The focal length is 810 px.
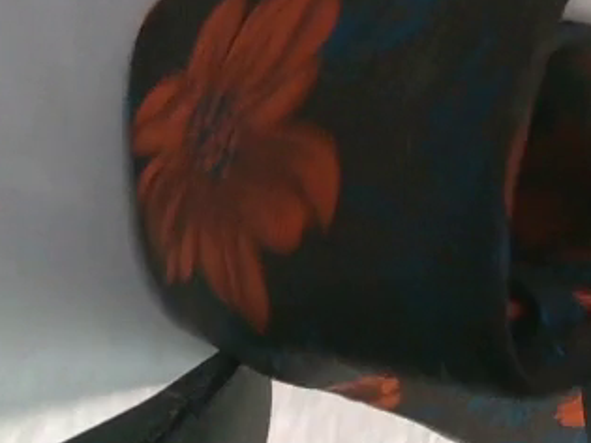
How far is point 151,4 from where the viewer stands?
0.395 ft

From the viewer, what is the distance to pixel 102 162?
0.421ft

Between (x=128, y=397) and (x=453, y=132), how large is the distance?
3.33 inches

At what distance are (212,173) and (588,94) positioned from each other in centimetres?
7.3

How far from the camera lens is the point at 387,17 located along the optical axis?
9.9cm

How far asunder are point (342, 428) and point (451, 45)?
0.102 metres

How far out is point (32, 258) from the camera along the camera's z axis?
13.1 cm

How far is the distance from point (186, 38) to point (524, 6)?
48mm

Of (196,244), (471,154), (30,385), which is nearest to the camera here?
(471,154)

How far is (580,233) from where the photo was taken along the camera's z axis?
15.3 cm

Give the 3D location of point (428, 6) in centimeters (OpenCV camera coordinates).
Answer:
(1.6, -2.6, 9.6)

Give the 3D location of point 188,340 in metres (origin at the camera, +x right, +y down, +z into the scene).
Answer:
(-0.018, 0.021, 0.148)

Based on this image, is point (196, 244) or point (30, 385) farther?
point (30, 385)

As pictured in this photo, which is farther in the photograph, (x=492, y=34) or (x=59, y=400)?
(x=59, y=400)

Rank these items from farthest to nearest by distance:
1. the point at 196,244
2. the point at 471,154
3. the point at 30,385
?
the point at 30,385 > the point at 196,244 > the point at 471,154

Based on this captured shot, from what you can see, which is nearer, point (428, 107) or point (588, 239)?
point (428, 107)

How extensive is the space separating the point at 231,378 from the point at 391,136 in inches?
2.05

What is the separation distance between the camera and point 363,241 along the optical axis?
0.331 ft

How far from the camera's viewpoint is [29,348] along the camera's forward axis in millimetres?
138

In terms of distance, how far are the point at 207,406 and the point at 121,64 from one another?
51 mm

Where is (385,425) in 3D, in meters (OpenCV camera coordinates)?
(0.020, 0.045, 0.177)

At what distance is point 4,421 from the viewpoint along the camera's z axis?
14.2 centimetres

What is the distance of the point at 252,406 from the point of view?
146mm
